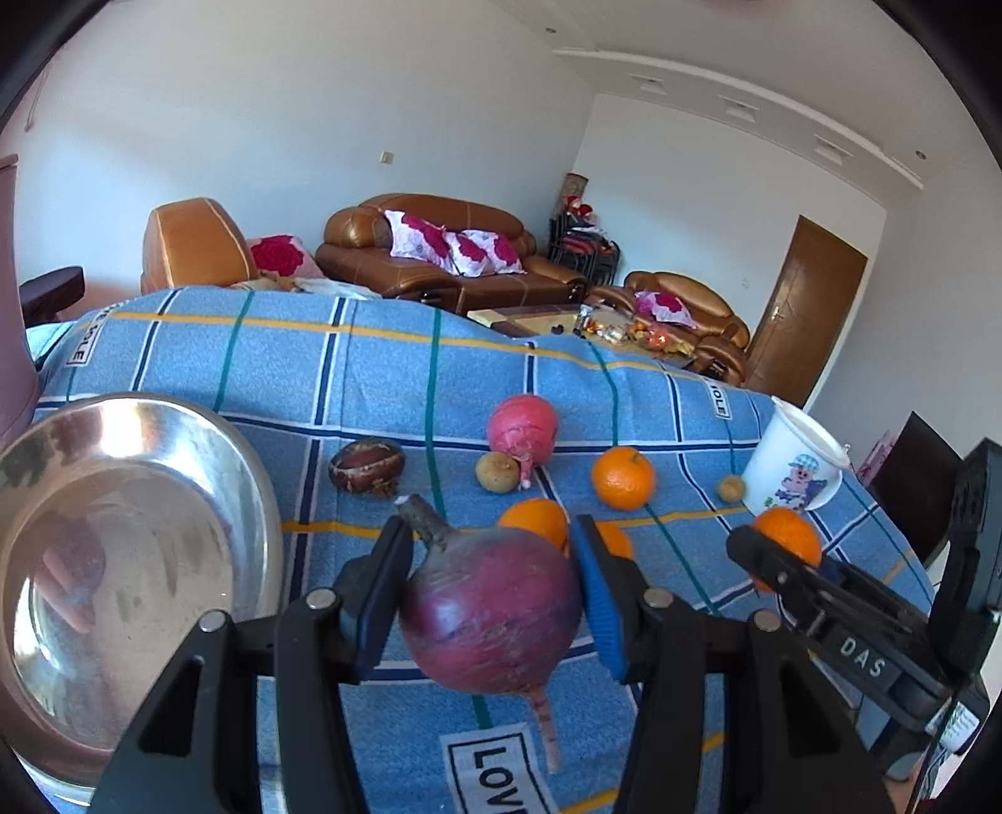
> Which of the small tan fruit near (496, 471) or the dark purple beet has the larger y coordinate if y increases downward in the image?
the dark purple beet
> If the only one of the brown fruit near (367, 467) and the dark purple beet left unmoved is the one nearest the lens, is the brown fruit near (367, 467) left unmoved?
no
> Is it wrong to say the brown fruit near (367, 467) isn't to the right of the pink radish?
no
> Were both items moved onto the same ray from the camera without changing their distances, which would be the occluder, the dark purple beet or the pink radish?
the dark purple beet
